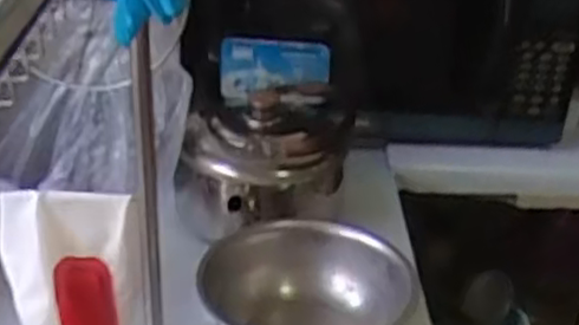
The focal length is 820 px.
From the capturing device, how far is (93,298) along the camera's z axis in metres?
0.74

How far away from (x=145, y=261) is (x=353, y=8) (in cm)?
63.0

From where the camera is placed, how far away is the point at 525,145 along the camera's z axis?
1118 millimetres

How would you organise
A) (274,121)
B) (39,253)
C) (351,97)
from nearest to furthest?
(39,253) → (274,121) → (351,97)

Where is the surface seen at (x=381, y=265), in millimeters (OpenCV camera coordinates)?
(97, 109, 867)

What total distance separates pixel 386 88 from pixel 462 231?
0.30 meters

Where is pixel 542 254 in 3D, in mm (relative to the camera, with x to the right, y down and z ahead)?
(389, 142, 1231)

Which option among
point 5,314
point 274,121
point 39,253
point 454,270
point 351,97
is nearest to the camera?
point 39,253

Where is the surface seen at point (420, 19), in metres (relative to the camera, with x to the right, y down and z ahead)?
(0.161, -0.177, 0.996)

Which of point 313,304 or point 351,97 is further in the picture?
point 351,97

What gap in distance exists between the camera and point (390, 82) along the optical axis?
106.4cm

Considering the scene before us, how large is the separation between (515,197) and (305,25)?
0.41m

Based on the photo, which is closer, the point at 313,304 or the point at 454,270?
the point at 313,304

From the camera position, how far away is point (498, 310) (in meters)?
1.27

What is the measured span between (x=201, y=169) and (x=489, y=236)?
502 millimetres

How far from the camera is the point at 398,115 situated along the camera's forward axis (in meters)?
1.10

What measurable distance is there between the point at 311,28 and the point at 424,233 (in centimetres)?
36.5

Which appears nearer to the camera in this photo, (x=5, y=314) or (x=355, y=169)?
(x=5, y=314)

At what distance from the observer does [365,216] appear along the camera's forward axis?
1.09m

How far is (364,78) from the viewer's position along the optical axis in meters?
1.05

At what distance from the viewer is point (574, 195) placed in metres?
1.11

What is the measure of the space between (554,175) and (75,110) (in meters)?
0.64

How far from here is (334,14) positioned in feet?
4.09
